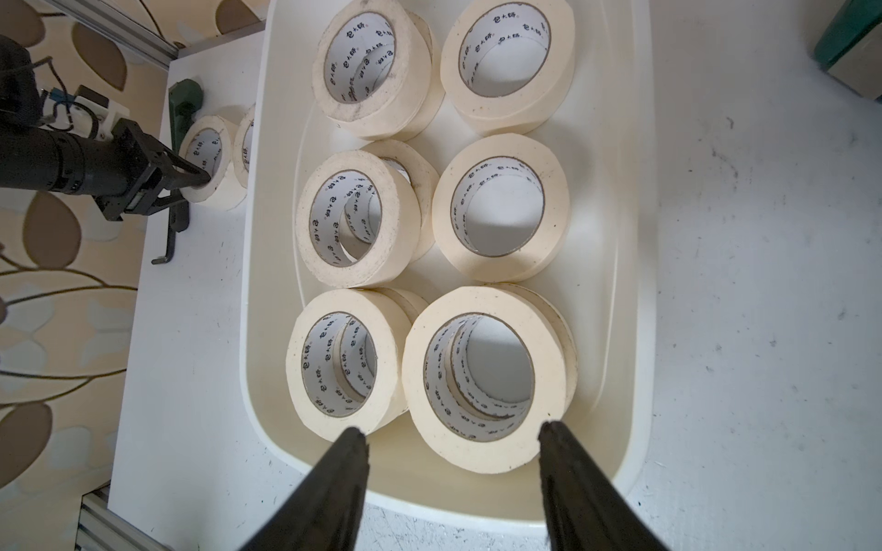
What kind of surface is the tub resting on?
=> A pale, scuffed flat tabletop
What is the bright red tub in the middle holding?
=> The tub is white or cream rather than red, and it holds rolls of tape.
From the tips of the fingers, how far forward along the approach axis is the cream art tape at [412, 377]?
=> 0.113 m
L/R offset to the cream art tape at [412, 377] from the tips?
=> 0.026 m to the left
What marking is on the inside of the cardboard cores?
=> The cores have dark printed lettering repeated around the inside.
